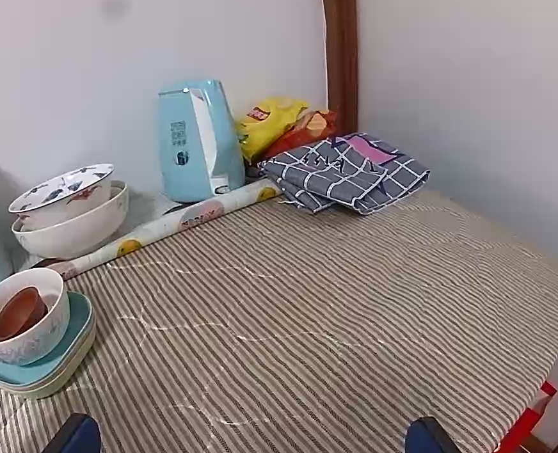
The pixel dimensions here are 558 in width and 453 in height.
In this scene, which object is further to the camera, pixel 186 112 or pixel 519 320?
pixel 186 112

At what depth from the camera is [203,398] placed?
0.335 m

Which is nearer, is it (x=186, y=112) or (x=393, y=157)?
(x=186, y=112)

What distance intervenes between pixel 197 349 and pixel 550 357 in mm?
411

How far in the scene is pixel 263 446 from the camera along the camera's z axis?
0.291m

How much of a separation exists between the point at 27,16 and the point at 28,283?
1.482ft

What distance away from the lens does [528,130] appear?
61.9 centimetres

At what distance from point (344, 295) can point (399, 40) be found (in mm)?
632

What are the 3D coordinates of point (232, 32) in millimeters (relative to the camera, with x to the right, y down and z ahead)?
(-87, -406, 744)

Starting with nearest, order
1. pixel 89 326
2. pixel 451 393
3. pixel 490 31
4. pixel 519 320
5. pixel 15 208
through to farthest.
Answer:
pixel 451 393 → pixel 89 326 → pixel 519 320 → pixel 15 208 → pixel 490 31

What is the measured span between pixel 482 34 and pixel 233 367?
72.8 centimetres

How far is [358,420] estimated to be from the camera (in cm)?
31.3

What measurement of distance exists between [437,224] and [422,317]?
23.9 centimetres

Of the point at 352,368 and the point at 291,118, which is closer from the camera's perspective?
the point at 352,368

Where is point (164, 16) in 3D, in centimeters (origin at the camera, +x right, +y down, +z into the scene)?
(-20.0, -40.4, 64.4)

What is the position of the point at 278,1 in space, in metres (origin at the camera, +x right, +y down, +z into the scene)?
(0.006, -0.508, 0.779)

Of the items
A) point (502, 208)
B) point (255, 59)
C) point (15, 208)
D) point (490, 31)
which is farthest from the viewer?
point (255, 59)

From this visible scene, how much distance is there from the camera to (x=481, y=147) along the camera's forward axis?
2.360 feet

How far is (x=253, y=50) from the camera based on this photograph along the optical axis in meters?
0.789

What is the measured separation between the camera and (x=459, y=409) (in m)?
0.315

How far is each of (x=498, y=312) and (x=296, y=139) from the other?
482mm

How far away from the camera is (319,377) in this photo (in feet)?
1.163

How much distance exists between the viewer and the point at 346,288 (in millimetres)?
475
